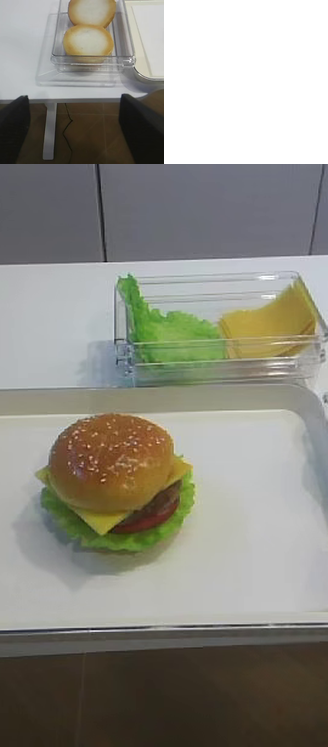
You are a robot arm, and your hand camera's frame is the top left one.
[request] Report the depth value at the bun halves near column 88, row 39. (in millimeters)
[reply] approx. 307 millimeters
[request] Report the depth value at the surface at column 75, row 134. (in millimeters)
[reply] approx. 1030 millimeters
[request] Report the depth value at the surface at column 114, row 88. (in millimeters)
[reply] approx. 294 millimeters
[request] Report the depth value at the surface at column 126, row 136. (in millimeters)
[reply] approx. 111 millimeters
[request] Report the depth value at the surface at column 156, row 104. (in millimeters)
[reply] approx. 1138 millimeters
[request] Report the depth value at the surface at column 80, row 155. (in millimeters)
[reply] approx. 972 millimeters
